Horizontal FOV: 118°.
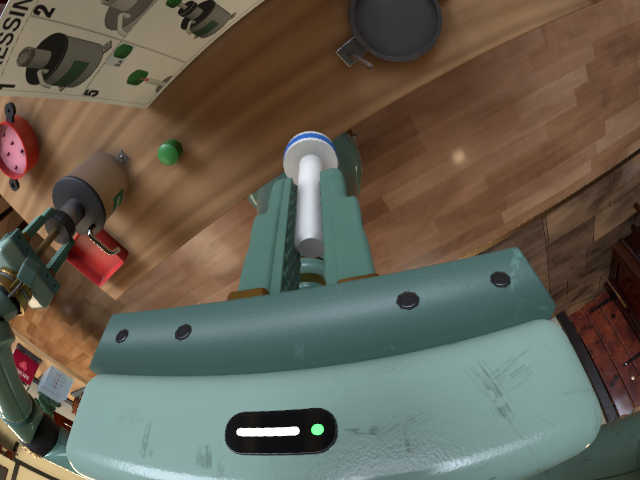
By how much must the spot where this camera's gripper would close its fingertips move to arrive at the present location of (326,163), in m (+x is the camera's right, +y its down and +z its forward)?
(0.008, -0.020, 0.025)

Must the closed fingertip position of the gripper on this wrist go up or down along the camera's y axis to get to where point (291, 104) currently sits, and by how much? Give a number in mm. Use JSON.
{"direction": "up", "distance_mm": 188}

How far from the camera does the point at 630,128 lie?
3.780ft

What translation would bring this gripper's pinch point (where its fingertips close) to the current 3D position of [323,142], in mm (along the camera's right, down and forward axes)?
(7, -31, 17)

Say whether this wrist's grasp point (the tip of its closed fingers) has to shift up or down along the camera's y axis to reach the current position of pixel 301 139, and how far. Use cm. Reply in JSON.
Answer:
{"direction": "up", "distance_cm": 3.3}

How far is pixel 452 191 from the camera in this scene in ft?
4.82

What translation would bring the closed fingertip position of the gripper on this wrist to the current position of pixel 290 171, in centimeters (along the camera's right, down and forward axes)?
(-1.3, -1.6, 2.8)

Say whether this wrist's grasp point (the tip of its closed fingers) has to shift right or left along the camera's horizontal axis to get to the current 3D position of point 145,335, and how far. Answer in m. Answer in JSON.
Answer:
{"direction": "left", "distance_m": 0.039}

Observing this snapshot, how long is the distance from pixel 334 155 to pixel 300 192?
0.145 ft

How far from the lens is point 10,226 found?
4.885 ft

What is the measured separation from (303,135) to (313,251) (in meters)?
0.08

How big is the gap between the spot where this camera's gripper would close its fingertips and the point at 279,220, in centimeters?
3.9

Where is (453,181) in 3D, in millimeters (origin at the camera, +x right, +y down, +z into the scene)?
(664, -291, 1432)

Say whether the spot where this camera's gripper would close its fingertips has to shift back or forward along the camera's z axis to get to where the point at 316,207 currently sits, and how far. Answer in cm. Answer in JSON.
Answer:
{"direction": "back", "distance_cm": 2.2}

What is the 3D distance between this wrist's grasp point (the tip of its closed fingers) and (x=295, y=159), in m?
0.03

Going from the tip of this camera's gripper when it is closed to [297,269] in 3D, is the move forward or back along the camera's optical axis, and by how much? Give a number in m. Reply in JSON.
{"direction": "back", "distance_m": 0.036}

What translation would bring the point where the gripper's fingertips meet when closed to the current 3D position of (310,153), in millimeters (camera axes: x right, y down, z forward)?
(-1, -25, 21)

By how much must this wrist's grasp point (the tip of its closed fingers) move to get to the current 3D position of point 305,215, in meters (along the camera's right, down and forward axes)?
(-0.001, 0.014, -0.026)

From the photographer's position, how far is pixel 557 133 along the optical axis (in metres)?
1.24
